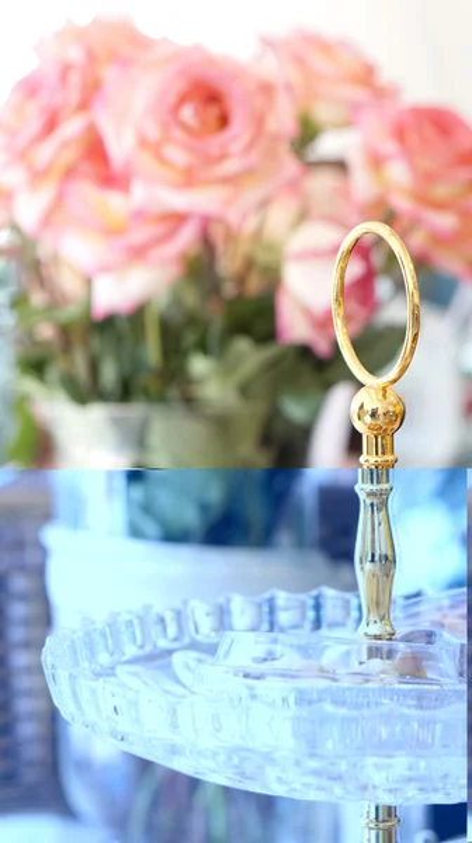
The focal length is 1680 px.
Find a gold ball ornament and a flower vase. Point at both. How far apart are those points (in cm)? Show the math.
Gold ball ornament: pixel (377, 410), depth ~ 54.3 cm
Flower vase: pixel (152, 434), depth ~ 86.8 cm
Gap in the image plane ~ 9.0 cm
Depth gap = 86.8 - 54.3 = 32.5 cm
Distance = sqrt(gap in the image plane**2 + depth gap**2) = sqrt(9.0**2 + 32.5**2) = 33.7 cm
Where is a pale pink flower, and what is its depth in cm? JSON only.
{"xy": [195, 132], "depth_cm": 84.5}
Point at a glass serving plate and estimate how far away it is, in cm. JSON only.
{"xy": [278, 694], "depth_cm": 50.4}
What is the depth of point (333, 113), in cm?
88.7
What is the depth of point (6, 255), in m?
0.937
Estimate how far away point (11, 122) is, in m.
0.857
